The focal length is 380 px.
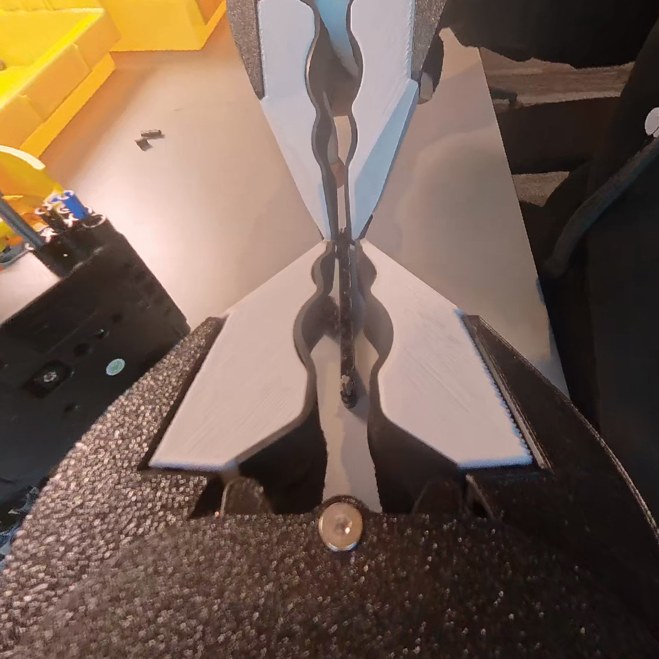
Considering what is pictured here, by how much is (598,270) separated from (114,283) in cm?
21.5

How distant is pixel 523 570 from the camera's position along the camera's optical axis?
0.166 ft

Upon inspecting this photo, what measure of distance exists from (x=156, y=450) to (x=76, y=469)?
12 mm

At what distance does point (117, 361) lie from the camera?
16.5 centimetres

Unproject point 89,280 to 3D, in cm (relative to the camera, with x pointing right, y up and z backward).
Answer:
(-8.3, 1.9, -13.8)

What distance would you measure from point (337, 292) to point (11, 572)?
0.177 metres

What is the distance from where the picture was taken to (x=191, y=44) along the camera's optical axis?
374 mm

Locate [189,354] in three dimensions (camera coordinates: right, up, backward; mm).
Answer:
(-31, -4, -88)

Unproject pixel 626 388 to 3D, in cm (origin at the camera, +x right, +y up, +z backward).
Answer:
(12.4, -2.3, -15.6)

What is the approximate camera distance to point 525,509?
2.37 inches

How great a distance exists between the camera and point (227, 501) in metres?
0.063

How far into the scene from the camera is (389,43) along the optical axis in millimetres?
130

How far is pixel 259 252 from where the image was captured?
250mm

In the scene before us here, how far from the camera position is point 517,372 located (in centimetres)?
8.1

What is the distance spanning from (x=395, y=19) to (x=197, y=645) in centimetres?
17.6

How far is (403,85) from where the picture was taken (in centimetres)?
13.0
